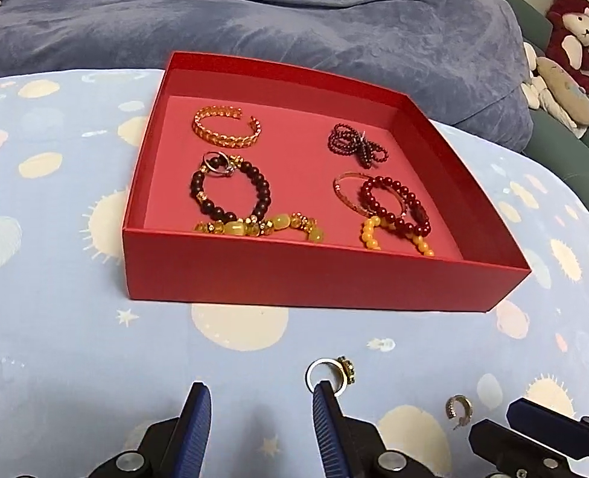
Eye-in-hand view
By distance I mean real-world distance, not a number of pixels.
The Euclidean distance from point (338, 258) to point (536, 413) measures 13.5 centimeters.
The range from the camera to point (189, 178) is 24.5 centimeters.
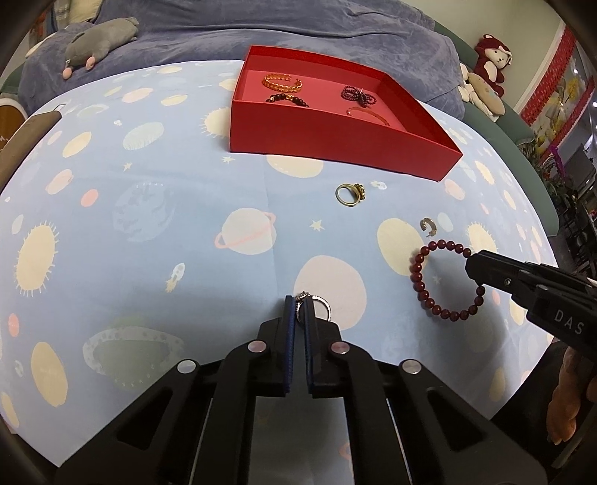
The Euclidean distance from point (130, 118) to point (368, 239) measures 28.6 centimeters.
The range from the camera to point (130, 118) is 18.3 centimeters.
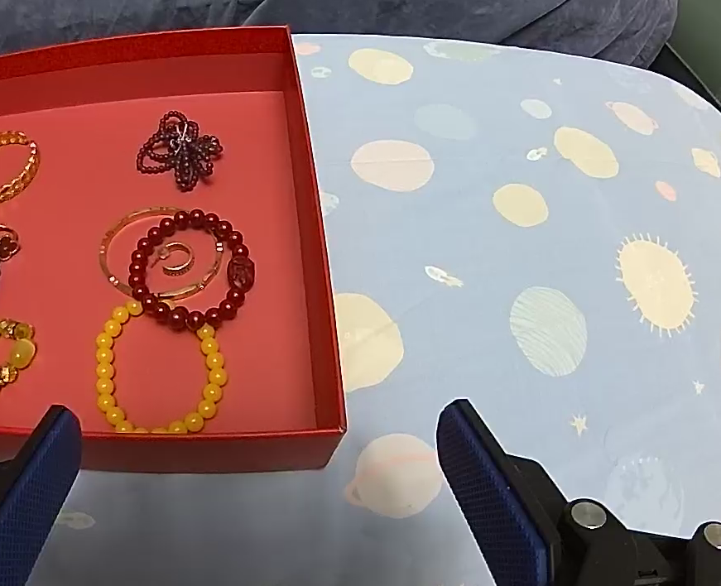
The Euclidean distance from point (207, 300) to point (555, 475) measures 17.4 centimeters.
The range from the camera to point (622, 57) is 86.9 centimeters.
